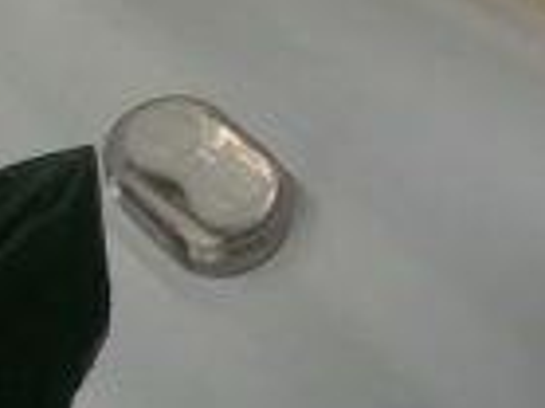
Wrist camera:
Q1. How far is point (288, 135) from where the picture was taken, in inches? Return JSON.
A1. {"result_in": 11.5}

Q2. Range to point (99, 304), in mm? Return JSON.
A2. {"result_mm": 90}

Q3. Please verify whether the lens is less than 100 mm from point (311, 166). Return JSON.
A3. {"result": false}

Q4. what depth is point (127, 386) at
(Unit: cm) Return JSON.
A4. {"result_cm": 24.7}

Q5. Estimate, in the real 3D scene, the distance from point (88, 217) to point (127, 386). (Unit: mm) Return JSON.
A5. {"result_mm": 170}

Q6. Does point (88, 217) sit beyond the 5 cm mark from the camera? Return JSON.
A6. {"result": true}

